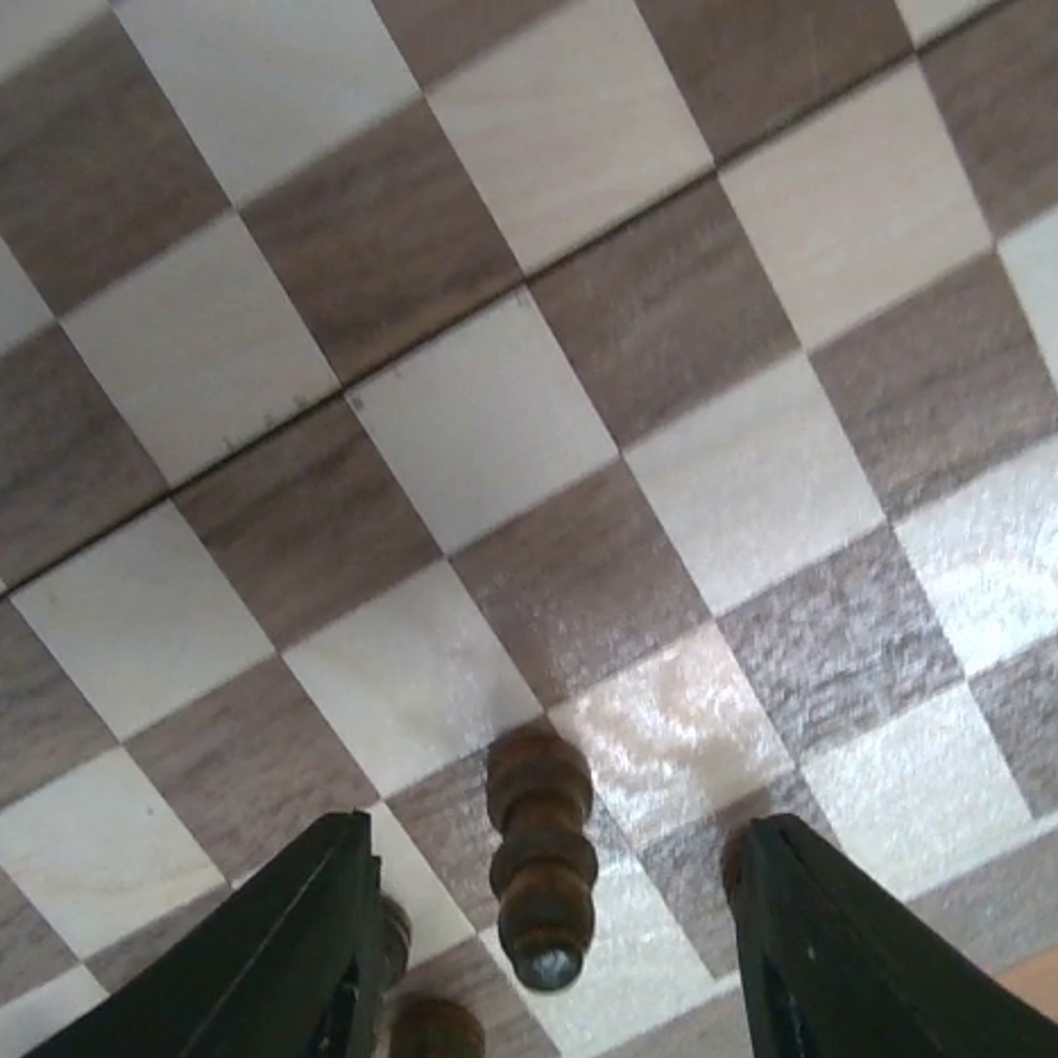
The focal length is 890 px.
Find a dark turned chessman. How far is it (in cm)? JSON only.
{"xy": [538, 775], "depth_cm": 13.6}
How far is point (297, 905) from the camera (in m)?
0.070
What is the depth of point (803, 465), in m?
0.133
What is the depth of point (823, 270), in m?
0.126
